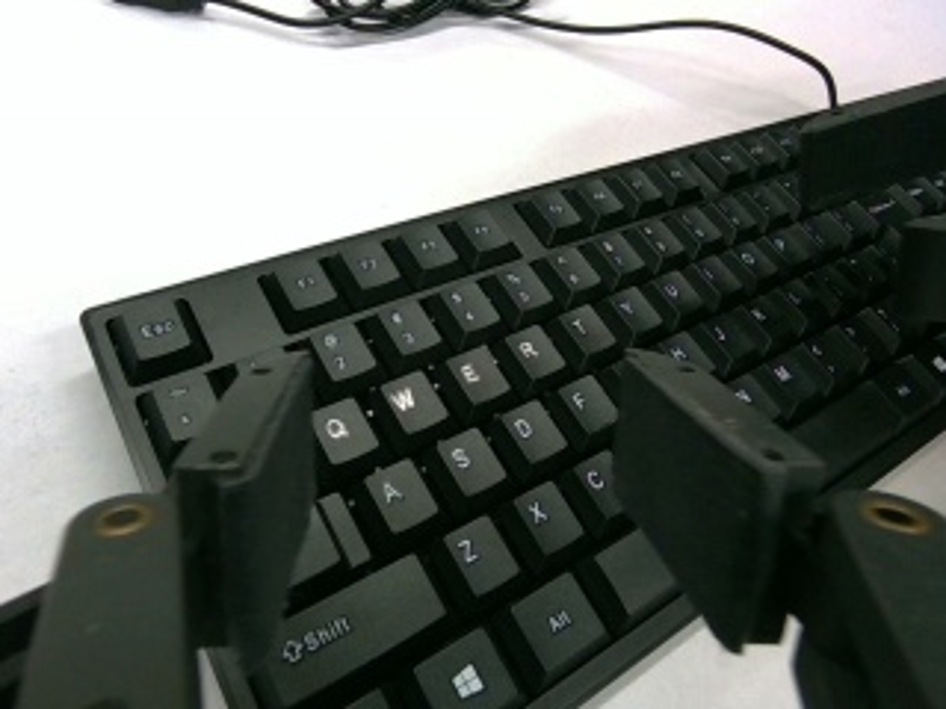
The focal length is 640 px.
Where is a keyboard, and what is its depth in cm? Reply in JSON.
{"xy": [483, 592], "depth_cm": 13.3}
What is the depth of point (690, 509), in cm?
8.2
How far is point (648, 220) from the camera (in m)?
0.214
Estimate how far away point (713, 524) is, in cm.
7.7
